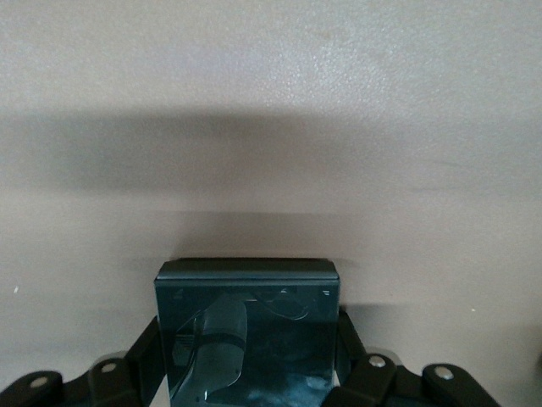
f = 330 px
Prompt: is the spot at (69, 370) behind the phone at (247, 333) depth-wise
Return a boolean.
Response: True

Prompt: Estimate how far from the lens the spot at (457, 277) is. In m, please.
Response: 0.137

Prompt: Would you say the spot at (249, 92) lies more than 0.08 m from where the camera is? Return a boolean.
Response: True

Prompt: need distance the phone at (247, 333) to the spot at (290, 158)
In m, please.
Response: 0.070

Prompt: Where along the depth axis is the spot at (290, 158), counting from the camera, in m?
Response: 0.124

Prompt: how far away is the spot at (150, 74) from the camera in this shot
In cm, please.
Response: 11.6

